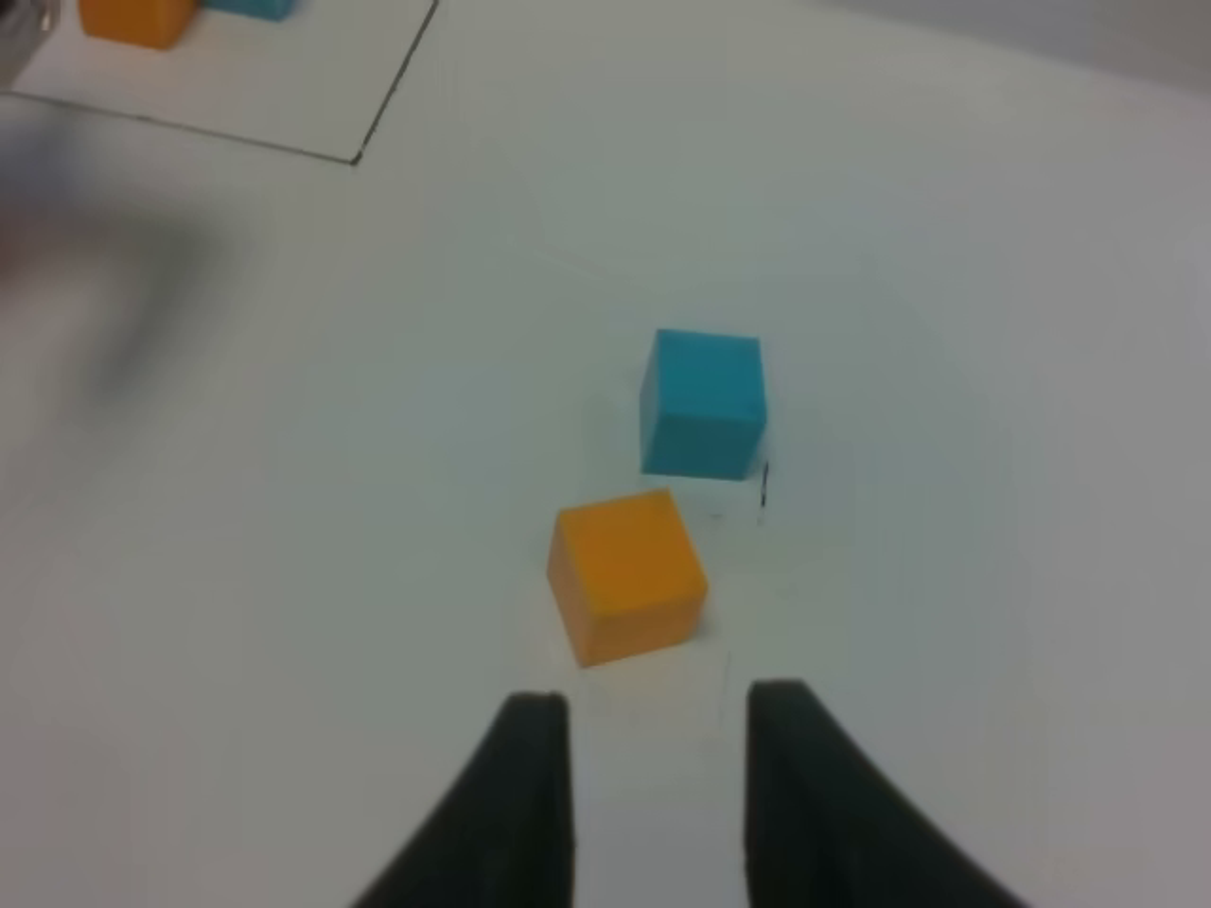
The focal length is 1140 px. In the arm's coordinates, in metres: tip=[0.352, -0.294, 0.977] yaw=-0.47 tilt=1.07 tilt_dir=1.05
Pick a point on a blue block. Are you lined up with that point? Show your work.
Blue block: pixel (704, 398)
Going straight down, the gripper lands: below the picture
Offset right in the picture: about 0.051 m
Offset up in the picture: about 0.228 m
Picture right, in the arm's axes = (cos(yaw), sin(yaw)) = (cos(-0.47), sin(-0.47)) = (0.892, -0.453)
Picture up, in the arm's axes = (-sin(yaw), cos(yaw)) = (0.453, 0.892)
Move = offset right * picture right + offset up * picture up = 0.051 * (0.892, -0.453) + 0.228 * (0.453, 0.892) = (0.149, 0.180) m
New position = tip + move = (0.352, -0.294) + (0.149, 0.180) = (0.501, -0.114) m
Distance to move = sqrt(0.149^2 + 0.180^2) = 0.234 m
Lined up (within 0.02 m)? 0.234 >= 0.02, so no
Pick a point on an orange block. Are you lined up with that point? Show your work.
Orange block: pixel (625, 574)
Going straight down, the gripper lands: below the picture
Offset right in the picture: about 0.021 m
Offset up in the picture: about 0.152 m
Picture right, in the arm's axes = (cos(yaw), sin(yaw)) = (cos(-0.47), sin(-0.47)) = (0.892, -0.453)
Picture up, in the arm's axes = (-sin(yaw), cos(yaw)) = (0.453, 0.892)
Move = offset right * picture right + offset up * picture up = 0.021 * (0.892, -0.453) + 0.152 * (0.453, 0.892) = (0.088, 0.126) m
New position = tip + move = (0.352, -0.294) + (0.088, 0.126) = (0.440, -0.168) m
Distance to move = sqrt(0.088^2 + 0.126^2) = 0.154 m
Lined up (within 0.02 m)? 0.154 >= 0.02, so no
